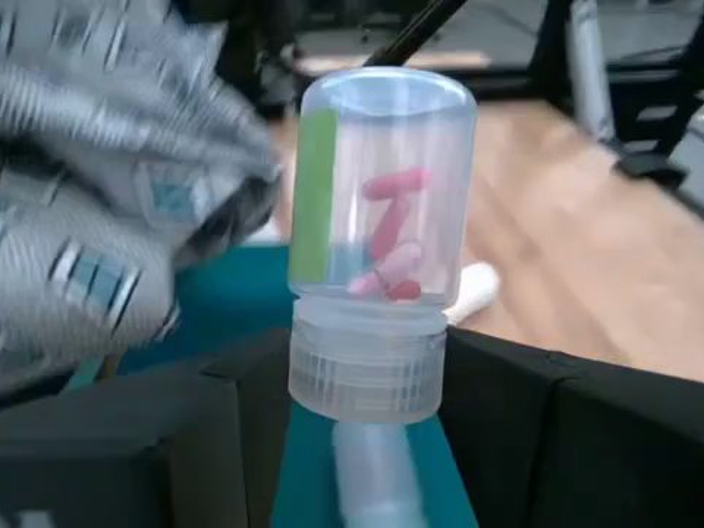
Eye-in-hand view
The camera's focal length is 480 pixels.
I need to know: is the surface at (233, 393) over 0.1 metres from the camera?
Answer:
No
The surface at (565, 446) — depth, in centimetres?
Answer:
Roughly 6.5 centimetres
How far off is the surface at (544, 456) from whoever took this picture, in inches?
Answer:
Roughly 2.7 inches
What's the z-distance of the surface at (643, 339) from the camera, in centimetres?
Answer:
Roughly 29.5 centimetres
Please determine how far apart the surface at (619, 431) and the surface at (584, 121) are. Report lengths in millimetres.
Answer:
Roughly 548 millimetres
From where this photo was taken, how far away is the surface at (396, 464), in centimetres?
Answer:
Roughly 19.1 centimetres
